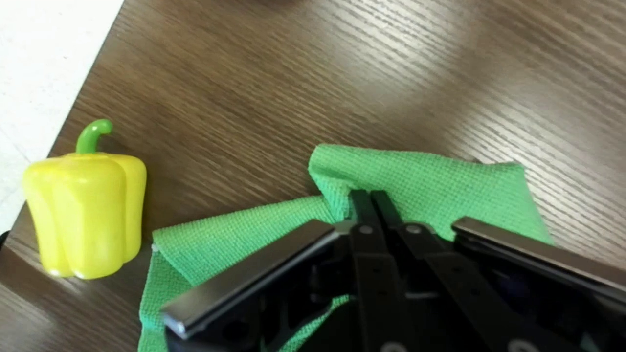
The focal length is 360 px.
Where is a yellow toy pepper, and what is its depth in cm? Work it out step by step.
Location: (88, 215)
Edges: (76, 144), (107, 275)
Apparent span = √((107 − 76)² + (275 − 144)²) = 135 px
Actual span ≈ 6.5 cm
Distance = focal length × actual span / apparent span = 360 × 6.5 / 135 = 17.3 cm
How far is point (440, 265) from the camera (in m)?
0.10
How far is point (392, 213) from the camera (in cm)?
14.1
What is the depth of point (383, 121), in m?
0.19
